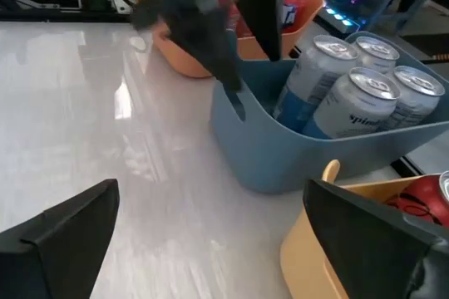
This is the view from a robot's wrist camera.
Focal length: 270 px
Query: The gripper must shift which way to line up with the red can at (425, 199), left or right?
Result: right
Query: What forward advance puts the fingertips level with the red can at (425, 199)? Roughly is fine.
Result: 88 mm
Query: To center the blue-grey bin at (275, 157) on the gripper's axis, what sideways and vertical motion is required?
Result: right 72 mm / down 43 mm
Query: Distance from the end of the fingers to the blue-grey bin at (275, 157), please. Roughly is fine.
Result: 167 mm
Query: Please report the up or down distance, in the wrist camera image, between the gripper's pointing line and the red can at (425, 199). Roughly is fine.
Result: down 56 mm
